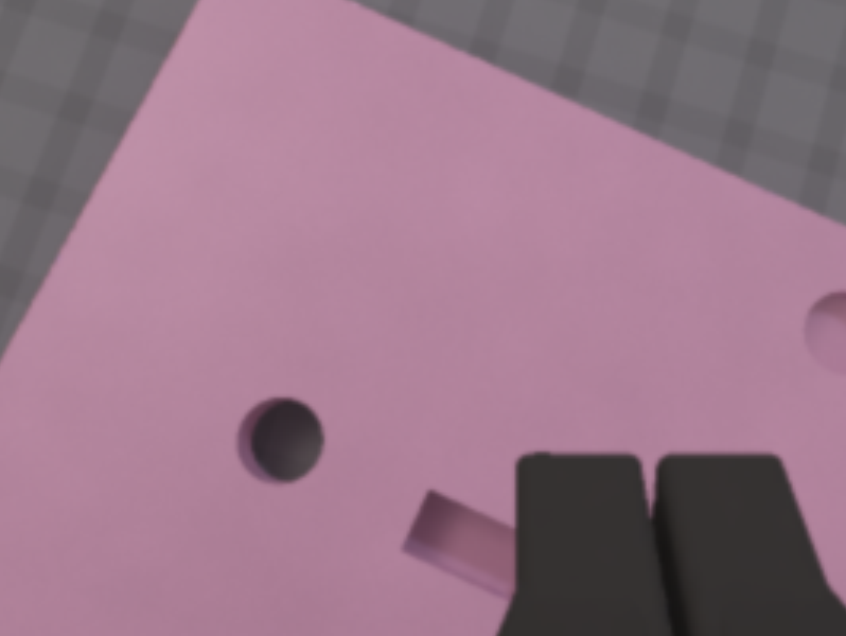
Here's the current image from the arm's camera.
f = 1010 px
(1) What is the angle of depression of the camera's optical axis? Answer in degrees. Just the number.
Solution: 83
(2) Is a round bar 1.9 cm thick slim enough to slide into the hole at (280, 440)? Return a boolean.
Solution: False
